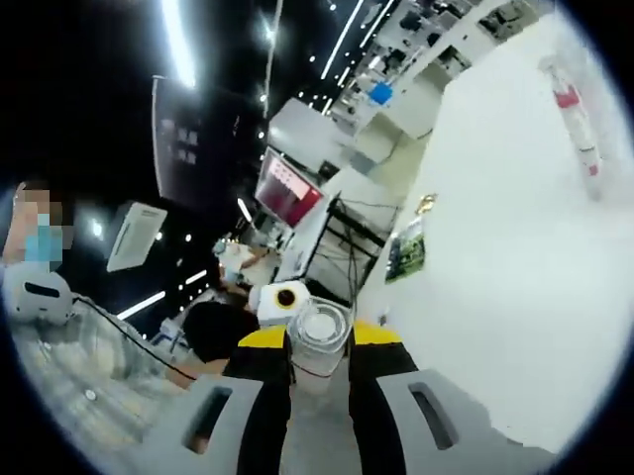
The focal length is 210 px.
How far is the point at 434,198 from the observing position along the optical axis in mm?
458

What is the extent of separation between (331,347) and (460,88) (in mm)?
997

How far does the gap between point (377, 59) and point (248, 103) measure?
18.490ft

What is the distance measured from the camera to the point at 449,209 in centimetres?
38.5

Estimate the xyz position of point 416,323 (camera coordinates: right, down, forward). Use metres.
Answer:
(0.164, 0.151, 0.304)

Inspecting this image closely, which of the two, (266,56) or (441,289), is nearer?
(441,289)

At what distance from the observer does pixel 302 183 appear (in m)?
0.609

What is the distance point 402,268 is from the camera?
430 millimetres

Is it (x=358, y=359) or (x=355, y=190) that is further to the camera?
(x=355, y=190)

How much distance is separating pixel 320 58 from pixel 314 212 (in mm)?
5230

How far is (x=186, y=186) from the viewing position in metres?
0.728

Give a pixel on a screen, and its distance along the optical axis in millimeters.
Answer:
(287, 188), 676 millimeters

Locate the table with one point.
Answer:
[495, 296]

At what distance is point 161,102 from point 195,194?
17.10 inches

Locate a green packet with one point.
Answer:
(406,252)

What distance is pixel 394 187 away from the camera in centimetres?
256.8

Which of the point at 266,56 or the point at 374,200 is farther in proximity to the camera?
the point at 266,56

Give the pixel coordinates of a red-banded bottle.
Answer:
(576,109)

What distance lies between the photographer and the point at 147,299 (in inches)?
124.71

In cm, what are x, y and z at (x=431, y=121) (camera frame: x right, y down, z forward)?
(148.1, -148.6, 218.9)

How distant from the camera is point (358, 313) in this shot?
1.580 feet
